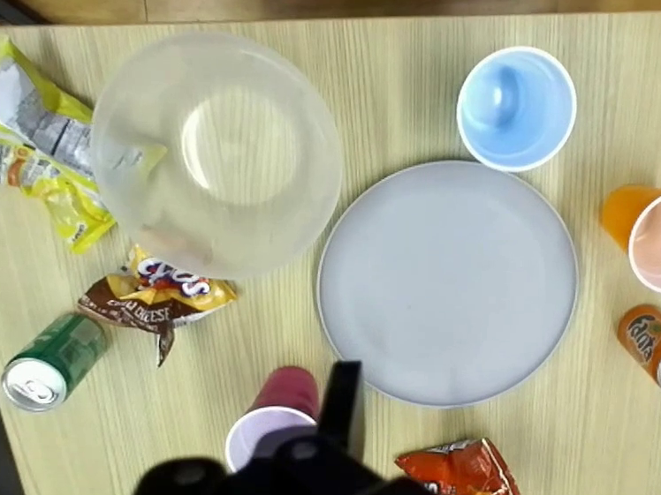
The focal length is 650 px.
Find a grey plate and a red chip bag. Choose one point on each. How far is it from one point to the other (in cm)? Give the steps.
Grey plate: at (448, 261), depth: about 65.3 cm
Red chip bag: at (459, 468), depth: about 72.3 cm
Gap across the image: about 22.7 cm
Depth gap = 72.3 - 65.3 = 7.0 cm
Straight-line distance = sqrt(gap across the image^2 + depth gap^2) = sqrt(22.7^2 + 7.0^2) = 23.8 cm
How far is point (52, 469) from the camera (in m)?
0.713
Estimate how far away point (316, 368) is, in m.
0.688
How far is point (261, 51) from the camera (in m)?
0.524
